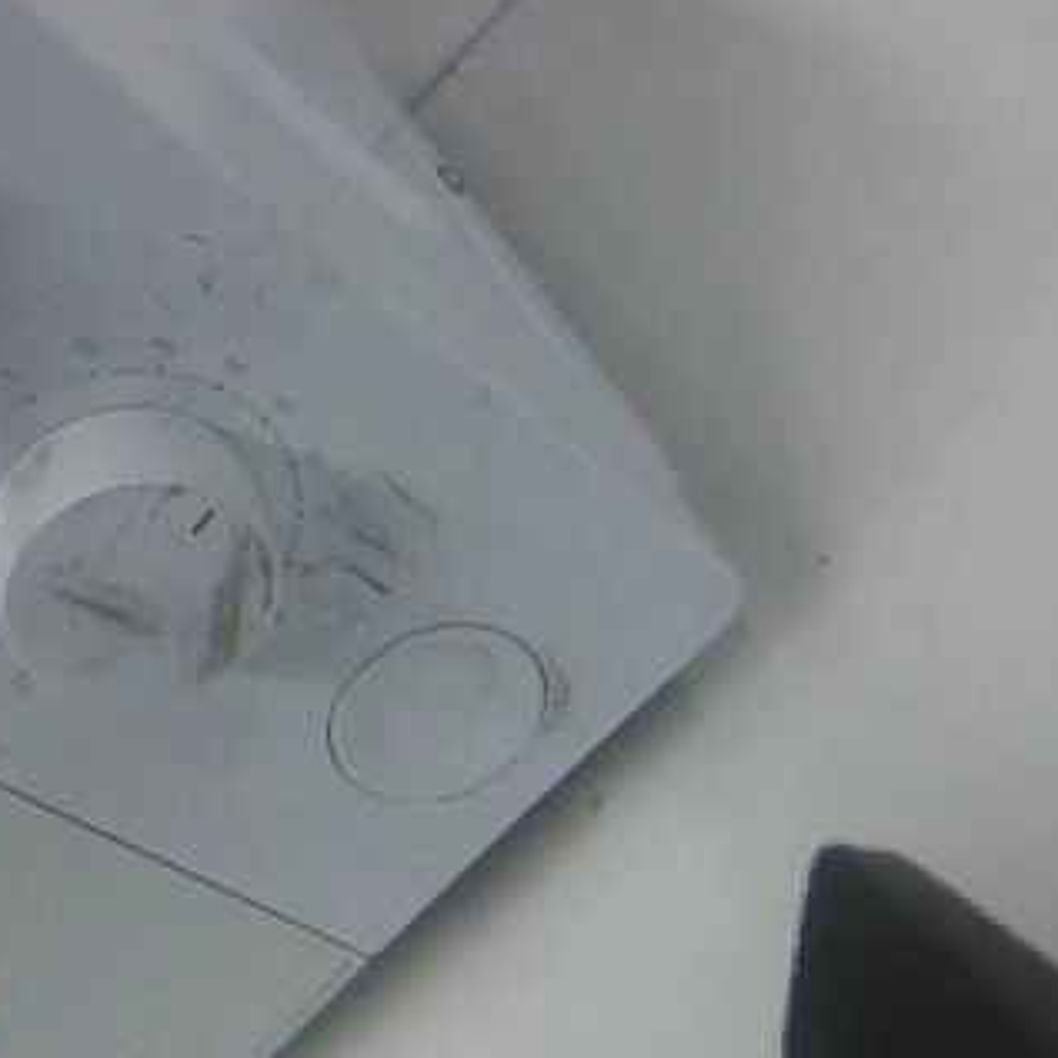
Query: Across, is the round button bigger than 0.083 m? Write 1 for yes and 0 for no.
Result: 0
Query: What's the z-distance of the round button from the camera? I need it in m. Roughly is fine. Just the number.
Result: 0.26
